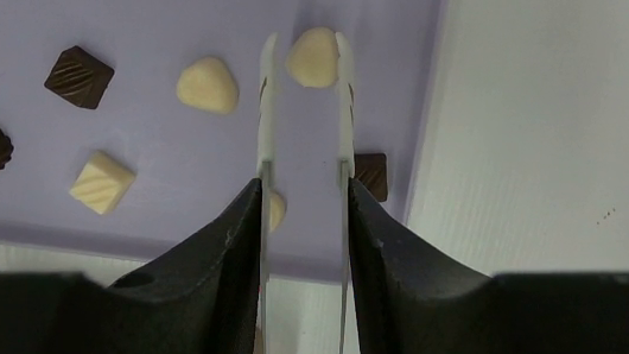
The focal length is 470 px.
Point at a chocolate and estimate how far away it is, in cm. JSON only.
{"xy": [78, 78], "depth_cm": 24.7}
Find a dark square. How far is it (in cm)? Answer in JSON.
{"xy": [372, 174], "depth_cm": 25.9}
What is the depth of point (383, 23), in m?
0.26
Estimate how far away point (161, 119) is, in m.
0.27
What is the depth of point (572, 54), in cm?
26.2
